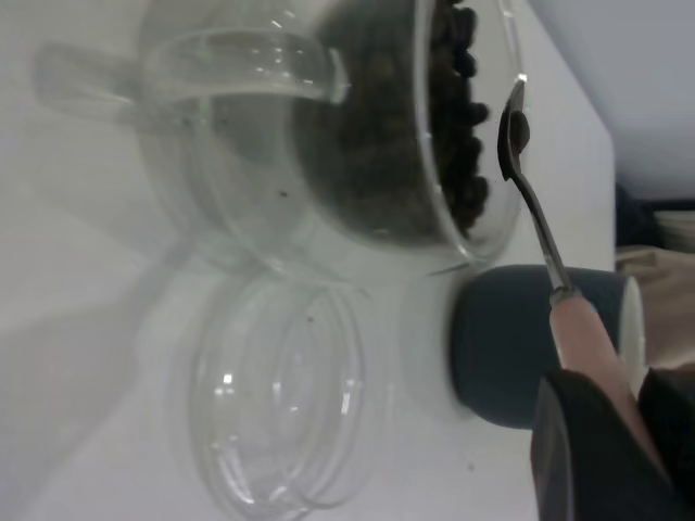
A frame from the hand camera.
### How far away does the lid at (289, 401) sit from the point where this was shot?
25.3 centimeters

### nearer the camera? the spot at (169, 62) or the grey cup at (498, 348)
the spot at (169, 62)

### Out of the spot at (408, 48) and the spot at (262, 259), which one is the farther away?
the spot at (262, 259)

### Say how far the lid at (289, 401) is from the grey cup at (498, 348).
14.8 centimeters

